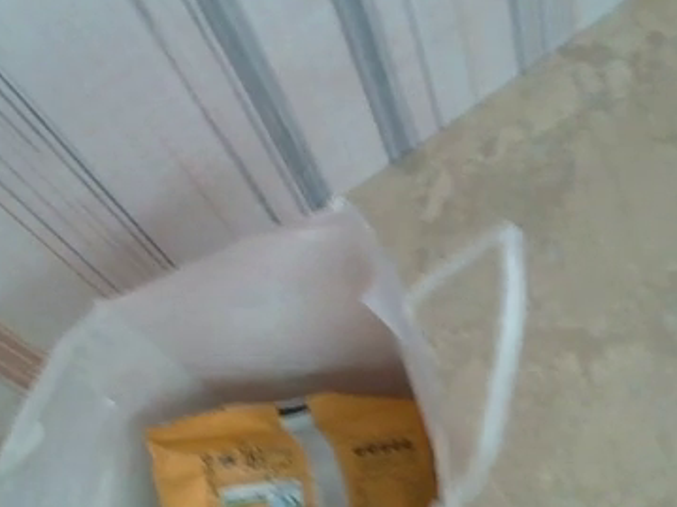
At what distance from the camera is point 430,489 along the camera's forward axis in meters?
0.366

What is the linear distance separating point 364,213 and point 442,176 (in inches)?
2.78

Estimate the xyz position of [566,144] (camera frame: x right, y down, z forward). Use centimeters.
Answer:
(18.2, -8.7, 59.7)

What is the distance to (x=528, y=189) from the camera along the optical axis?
0.586 metres

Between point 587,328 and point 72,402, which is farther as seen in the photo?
point 587,328

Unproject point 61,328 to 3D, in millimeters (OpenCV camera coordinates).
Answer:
(-214, 58, 561)

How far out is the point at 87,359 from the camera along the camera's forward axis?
0.310 metres

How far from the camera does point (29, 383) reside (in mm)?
580

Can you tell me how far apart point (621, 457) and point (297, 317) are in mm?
243

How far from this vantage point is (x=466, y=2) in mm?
564

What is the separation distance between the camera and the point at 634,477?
1.487 ft

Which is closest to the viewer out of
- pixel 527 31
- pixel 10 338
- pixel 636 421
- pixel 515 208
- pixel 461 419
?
pixel 636 421

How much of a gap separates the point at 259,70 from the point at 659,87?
1.065 ft

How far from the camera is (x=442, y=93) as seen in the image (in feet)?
2.016

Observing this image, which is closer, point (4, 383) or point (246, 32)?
point (246, 32)

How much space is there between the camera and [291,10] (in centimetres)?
48.8

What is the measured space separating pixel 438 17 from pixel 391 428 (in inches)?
12.72
